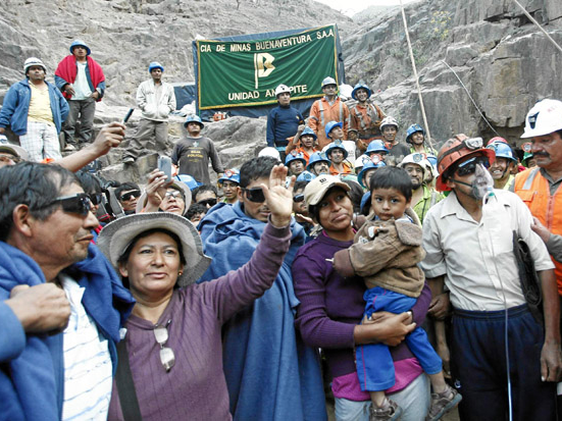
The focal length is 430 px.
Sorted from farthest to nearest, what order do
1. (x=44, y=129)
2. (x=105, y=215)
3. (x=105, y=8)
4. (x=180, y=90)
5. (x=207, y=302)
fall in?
(x=105, y=8), (x=180, y=90), (x=44, y=129), (x=105, y=215), (x=207, y=302)

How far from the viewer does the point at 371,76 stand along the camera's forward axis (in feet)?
61.2

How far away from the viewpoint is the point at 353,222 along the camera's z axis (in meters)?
3.29

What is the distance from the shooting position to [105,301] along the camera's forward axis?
68.8 inches

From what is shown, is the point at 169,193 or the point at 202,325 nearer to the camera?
the point at 202,325

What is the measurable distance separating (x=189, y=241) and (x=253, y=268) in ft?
1.17

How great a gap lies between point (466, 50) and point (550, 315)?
886 cm

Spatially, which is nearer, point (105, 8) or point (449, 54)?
point (449, 54)

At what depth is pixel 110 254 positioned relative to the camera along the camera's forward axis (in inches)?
83.0

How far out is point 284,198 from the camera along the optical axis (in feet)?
6.92

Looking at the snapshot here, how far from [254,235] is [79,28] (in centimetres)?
2390

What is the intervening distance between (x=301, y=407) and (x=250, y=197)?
1201 mm

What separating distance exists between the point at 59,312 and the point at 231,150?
32.1ft

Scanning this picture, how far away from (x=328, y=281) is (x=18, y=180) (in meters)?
1.63

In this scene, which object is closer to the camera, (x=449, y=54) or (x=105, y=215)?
(x=105, y=215)

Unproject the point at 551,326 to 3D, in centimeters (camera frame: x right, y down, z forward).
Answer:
(160, 69, 262)

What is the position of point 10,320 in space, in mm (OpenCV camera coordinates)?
(-761, 310, 1204)

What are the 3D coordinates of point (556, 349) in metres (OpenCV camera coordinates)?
(1.61, 0.81, 2.58)

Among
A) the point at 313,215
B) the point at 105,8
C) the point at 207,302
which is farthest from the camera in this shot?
the point at 105,8

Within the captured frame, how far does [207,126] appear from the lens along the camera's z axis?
12.0 metres

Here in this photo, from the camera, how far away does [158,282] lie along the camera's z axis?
2.02 m

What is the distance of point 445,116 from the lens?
9396 mm

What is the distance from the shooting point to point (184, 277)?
2.24 meters
